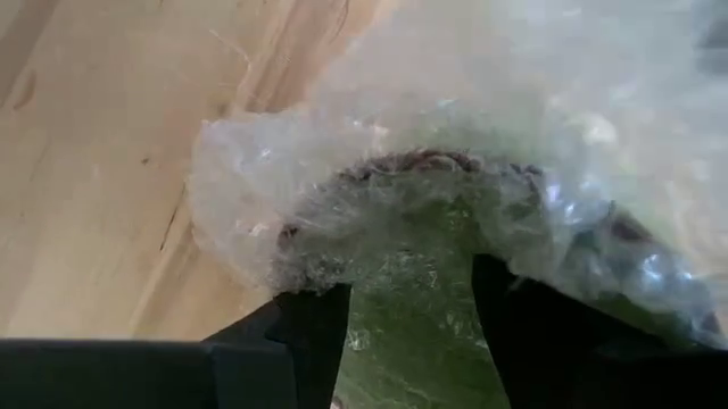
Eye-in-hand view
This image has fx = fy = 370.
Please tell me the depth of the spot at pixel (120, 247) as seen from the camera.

About 15.4cm.

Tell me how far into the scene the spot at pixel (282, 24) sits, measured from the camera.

About 16.5cm.

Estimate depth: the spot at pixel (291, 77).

About 16.4cm.

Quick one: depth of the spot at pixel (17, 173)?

About 15.1cm.

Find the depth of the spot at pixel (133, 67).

About 15.8cm.

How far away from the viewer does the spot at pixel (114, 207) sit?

About 15.5cm.

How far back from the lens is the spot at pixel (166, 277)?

About 15.6cm.

